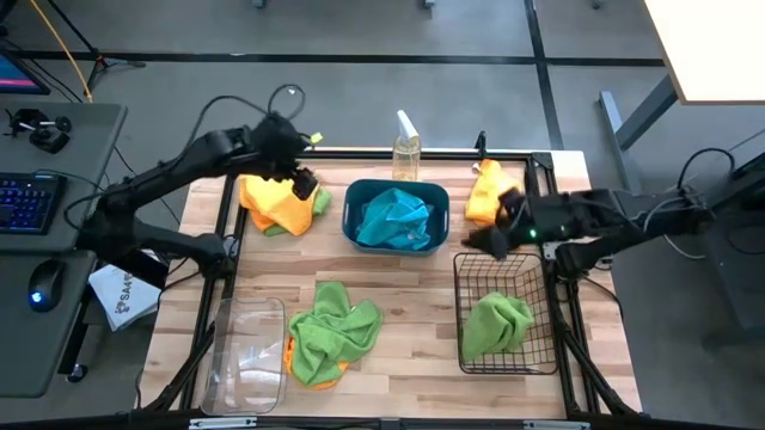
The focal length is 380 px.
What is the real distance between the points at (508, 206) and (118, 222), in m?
0.68
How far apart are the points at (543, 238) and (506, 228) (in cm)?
7.4
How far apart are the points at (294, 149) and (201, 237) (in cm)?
33.2
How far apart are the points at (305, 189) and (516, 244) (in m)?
0.43
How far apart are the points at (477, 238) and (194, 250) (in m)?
0.62
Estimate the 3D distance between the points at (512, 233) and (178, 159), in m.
0.61
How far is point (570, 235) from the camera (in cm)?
64.7
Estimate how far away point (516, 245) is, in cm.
69.4
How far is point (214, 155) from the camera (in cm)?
65.8
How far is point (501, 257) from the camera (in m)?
0.64
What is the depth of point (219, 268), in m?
0.95
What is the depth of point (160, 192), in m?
0.66
